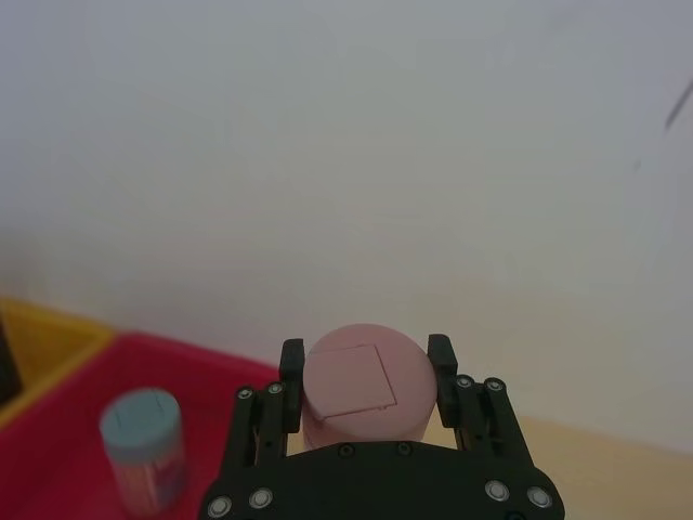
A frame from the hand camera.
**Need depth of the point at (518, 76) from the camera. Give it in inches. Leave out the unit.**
9.2

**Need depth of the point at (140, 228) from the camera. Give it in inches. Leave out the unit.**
14.1

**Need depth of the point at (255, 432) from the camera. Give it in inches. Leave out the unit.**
5.0

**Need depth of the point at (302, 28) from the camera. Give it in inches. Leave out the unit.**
10.0

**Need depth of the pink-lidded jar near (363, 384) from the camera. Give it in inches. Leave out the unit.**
5.6

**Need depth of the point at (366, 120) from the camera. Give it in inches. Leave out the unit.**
10.6

